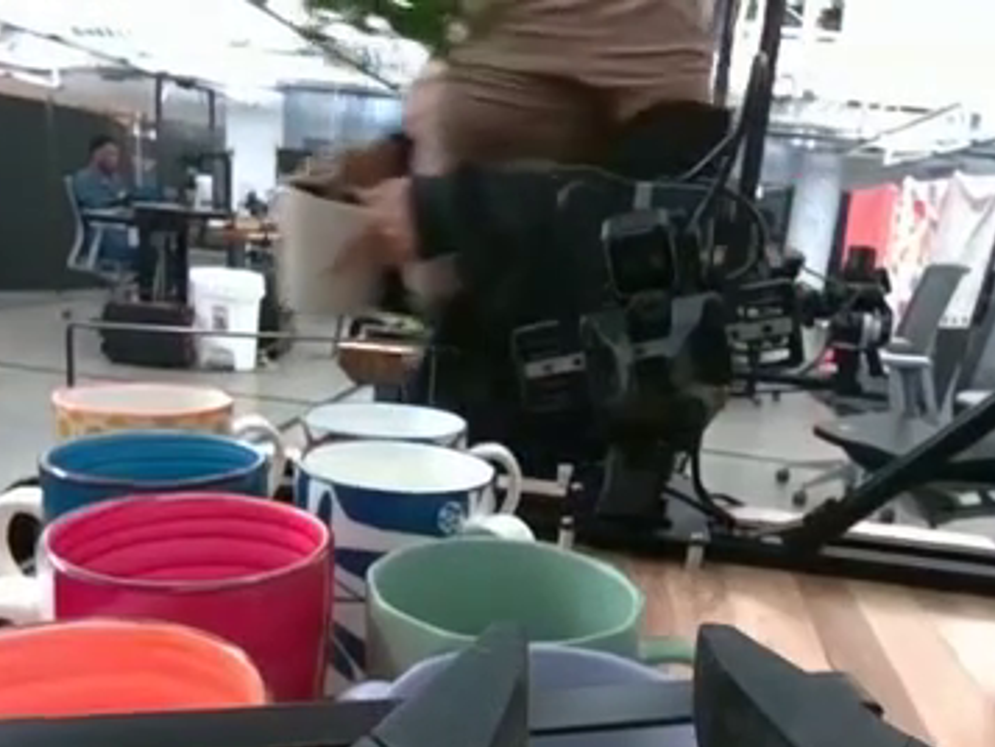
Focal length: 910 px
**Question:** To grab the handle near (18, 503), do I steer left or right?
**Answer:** Hmm, left.

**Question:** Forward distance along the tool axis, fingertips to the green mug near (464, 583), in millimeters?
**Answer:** Approx. 200 mm.

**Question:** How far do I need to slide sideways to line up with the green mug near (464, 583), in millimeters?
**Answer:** About 39 mm to the left, I think.

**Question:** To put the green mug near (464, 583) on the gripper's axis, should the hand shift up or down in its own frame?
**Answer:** You'd move down.

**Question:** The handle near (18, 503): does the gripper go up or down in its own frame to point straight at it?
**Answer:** Move down.

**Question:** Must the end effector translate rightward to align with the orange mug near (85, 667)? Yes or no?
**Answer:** No.

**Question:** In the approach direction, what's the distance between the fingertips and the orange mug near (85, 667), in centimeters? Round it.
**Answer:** 9 cm from the fingertips.

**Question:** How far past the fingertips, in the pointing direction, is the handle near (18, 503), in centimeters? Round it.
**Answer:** Around 25 cm to go.

